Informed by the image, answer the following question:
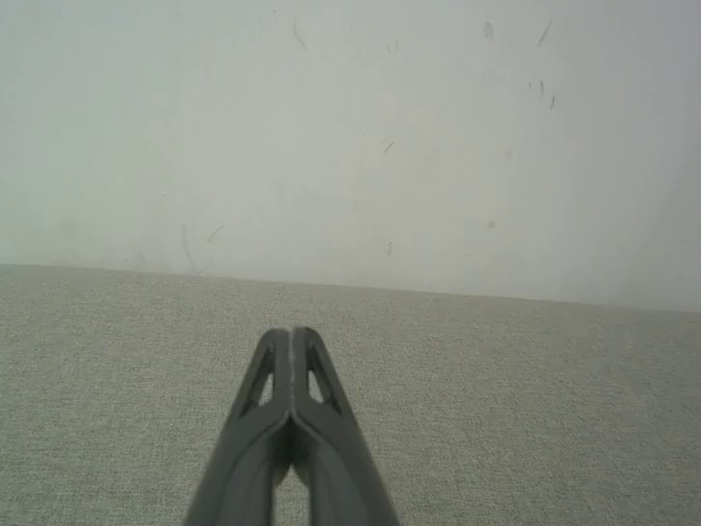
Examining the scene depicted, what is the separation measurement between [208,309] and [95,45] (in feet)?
1.047

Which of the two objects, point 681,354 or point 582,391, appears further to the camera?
point 681,354

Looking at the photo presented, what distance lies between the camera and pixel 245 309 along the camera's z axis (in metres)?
0.414

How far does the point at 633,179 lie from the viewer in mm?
634

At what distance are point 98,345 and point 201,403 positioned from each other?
4.11 inches

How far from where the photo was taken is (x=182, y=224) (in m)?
0.597

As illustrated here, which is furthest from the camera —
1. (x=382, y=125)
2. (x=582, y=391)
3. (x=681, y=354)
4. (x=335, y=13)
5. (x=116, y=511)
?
(x=382, y=125)

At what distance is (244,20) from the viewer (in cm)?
49.0

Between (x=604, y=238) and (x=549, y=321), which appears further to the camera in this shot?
(x=604, y=238)

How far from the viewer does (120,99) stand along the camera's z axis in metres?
0.512

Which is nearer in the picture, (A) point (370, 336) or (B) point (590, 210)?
(A) point (370, 336)

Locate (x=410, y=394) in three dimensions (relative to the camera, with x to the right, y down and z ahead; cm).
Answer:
(4.1, 9.1, 33.3)

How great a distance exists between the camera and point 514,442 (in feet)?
1.004

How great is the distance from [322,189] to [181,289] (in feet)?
0.760

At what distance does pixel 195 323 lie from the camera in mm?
381

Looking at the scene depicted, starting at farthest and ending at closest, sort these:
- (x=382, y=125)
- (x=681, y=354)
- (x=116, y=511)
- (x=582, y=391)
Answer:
(x=382, y=125) → (x=681, y=354) → (x=582, y=391) → (x=116, y=511)

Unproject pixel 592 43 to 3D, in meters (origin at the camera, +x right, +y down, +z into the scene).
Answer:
(0.264, -0.241, 0.544)

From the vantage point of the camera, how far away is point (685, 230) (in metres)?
0.680

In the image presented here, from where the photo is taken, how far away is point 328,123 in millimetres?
554

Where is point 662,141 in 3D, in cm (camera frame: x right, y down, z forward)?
(38.0, -14.8, 61.1)

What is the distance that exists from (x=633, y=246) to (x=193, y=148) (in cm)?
59.8

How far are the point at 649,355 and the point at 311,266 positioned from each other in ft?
1.270
